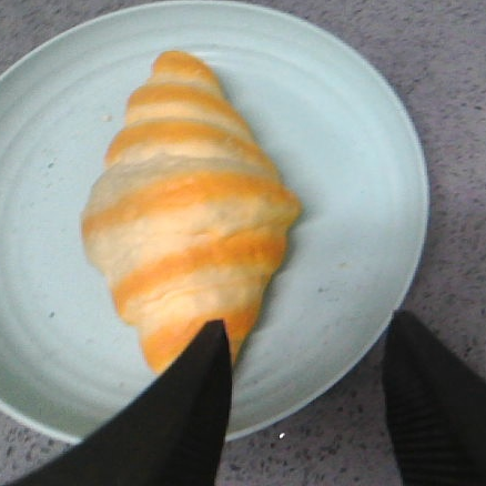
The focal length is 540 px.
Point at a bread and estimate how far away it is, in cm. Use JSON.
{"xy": [188, 231], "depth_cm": 19.5}
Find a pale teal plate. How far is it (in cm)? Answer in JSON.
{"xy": [340, 120], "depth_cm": 26.5}
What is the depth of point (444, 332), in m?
0.230
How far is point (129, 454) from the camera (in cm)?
6.8
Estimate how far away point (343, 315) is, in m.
0.225
